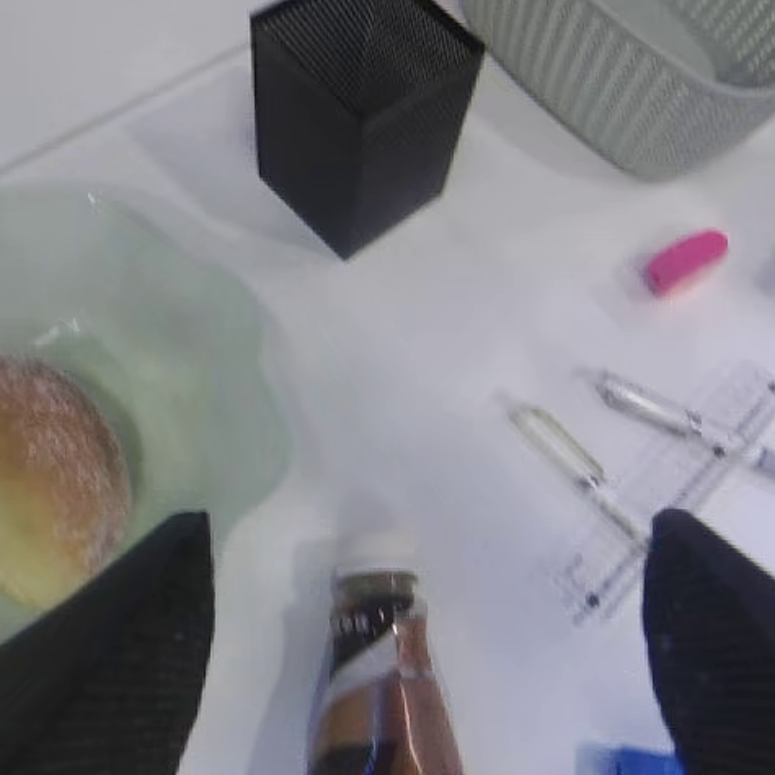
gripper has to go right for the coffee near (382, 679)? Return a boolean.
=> False
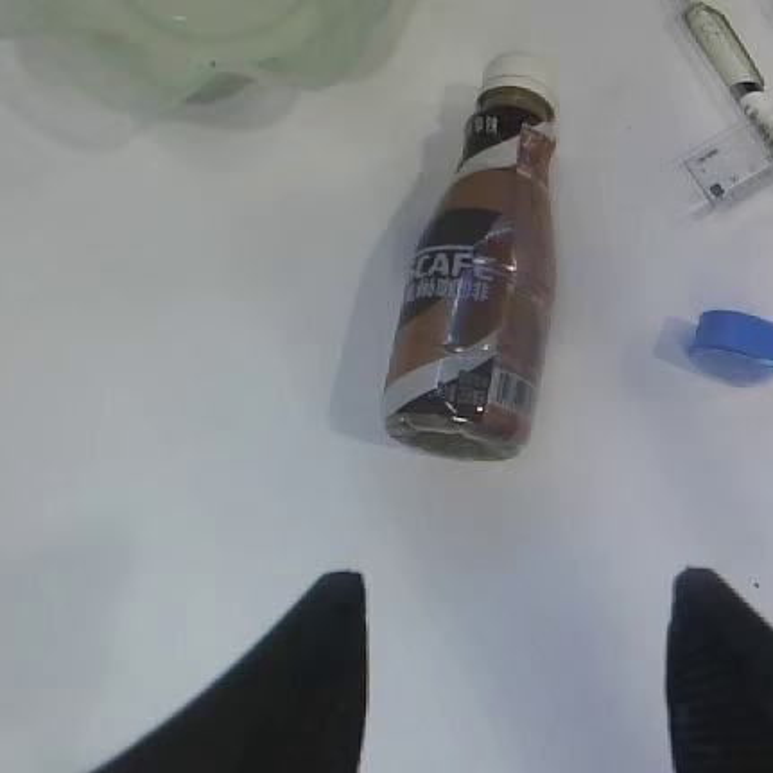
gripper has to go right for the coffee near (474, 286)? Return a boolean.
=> False
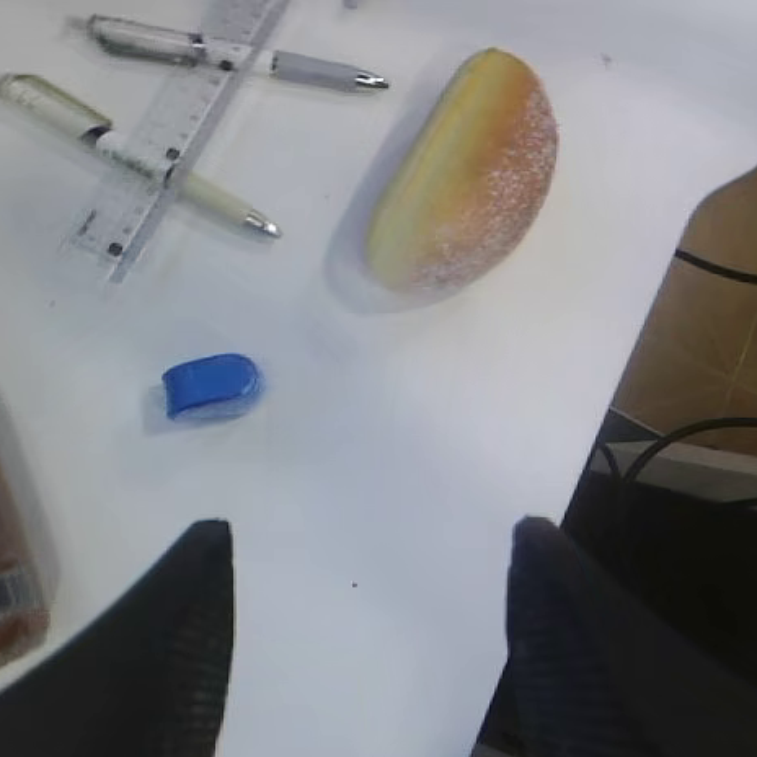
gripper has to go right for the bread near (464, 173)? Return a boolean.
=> True
